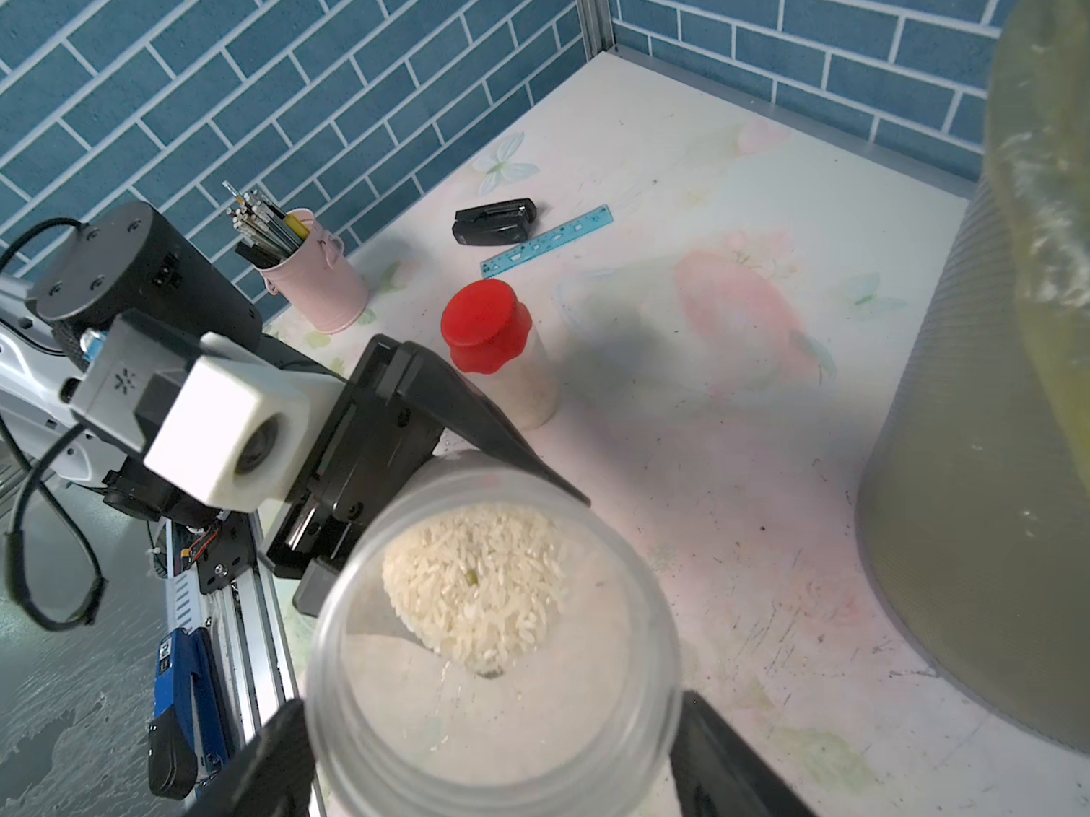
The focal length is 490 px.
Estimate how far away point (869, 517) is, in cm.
29.7
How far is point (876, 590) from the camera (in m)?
0.319
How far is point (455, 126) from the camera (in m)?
0.732
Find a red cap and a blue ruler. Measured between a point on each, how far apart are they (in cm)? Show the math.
Red cap: pixel (487, 321), depth ~ 37.5 cm
Blue ruler: pixel (564, 234), depth ~ 57.5 cm
Offset in the image plane ~ 17.0 cm
Depth offset = 57.5 - 37.5 = 20.0 cm
Straight-line distance = sqrt(offset in the image plane**2 + depth offset**2) = sqrt(17.0**2 + 20.0**2) = 26.2 cm
